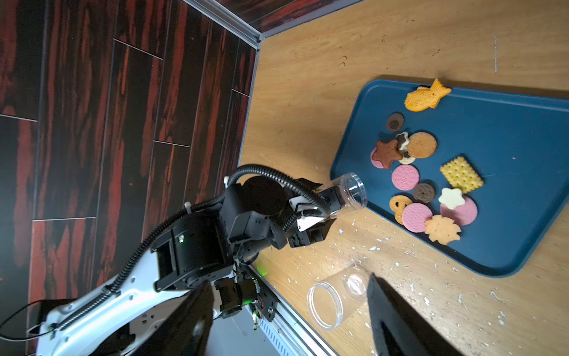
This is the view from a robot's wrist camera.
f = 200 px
What is the direct line distance between the blue tray at pixel (524, 154) and the point at (200, 251), in millimeters? Answer: 416
What is the direct line distance between the point at (114, 53) and the point at (455, 236), in millimeters? Answer: 836
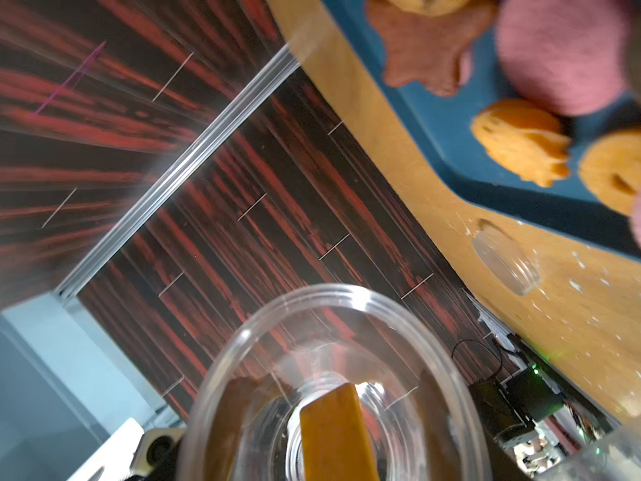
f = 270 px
What is the direct line distance between the jar at pixel (334, 292) and the point at (371, 128), in millimeters? Answer: 375
What is the direct line distance between the point at (273, 234) and the point at (170, 260), in millimeters? Answer: 328
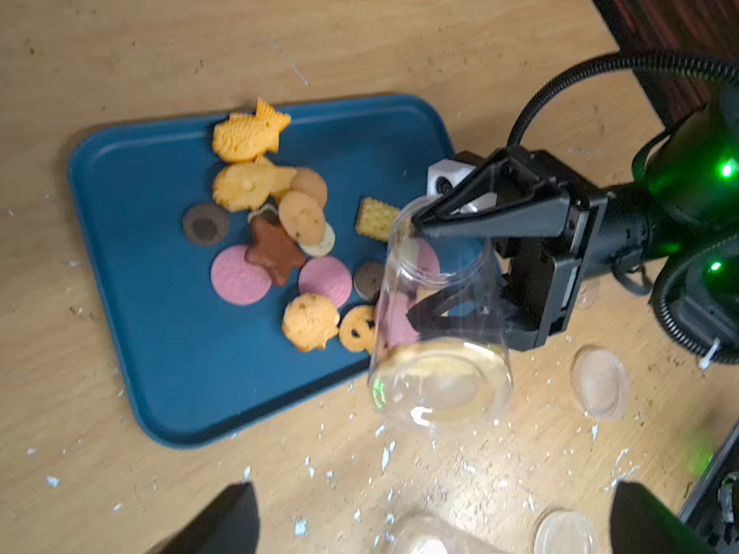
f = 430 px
What is the direct line distance between the point at (492, 47) and the blue tray at pixel (170, 353), in millimeters? Answer: 458
What is the direct line distance between the point at (299, 468) and the point at (479, 461), in millimeters? Answer: 153
